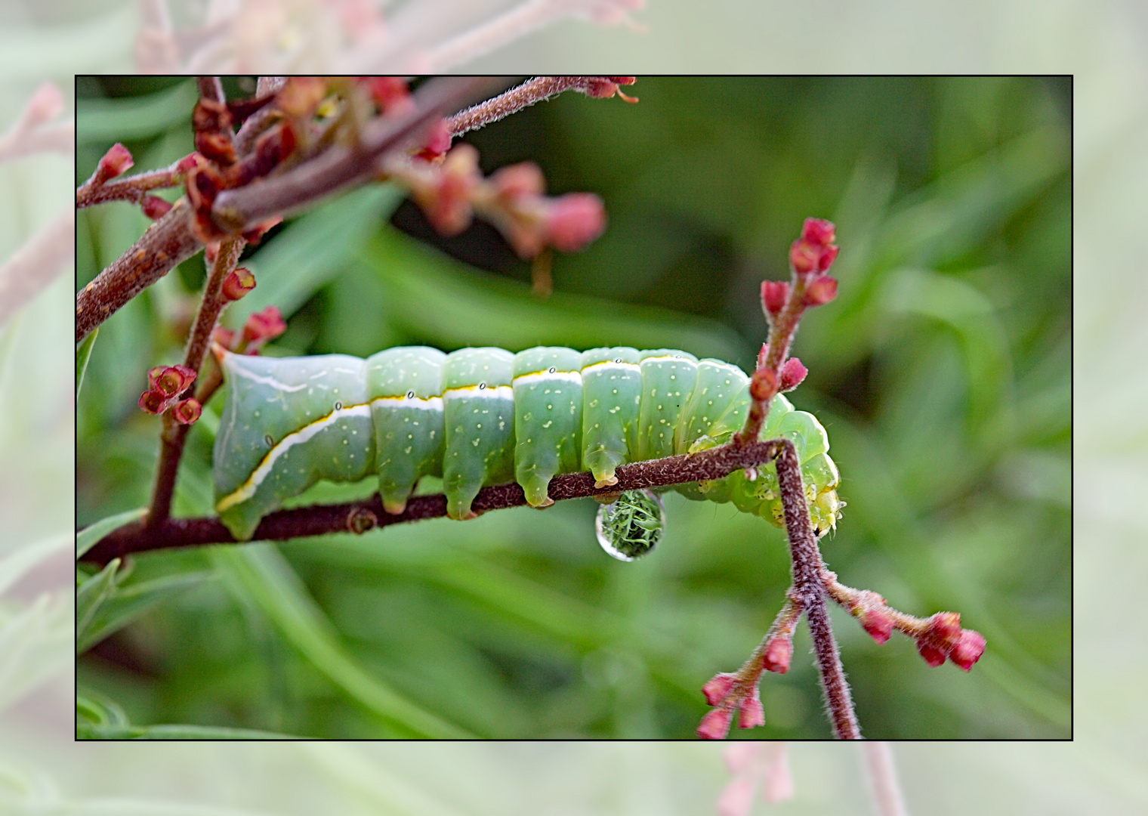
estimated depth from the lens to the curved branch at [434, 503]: 11 cm.
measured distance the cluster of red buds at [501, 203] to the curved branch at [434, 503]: 4 cm.
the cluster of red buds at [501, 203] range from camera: 7 cm.
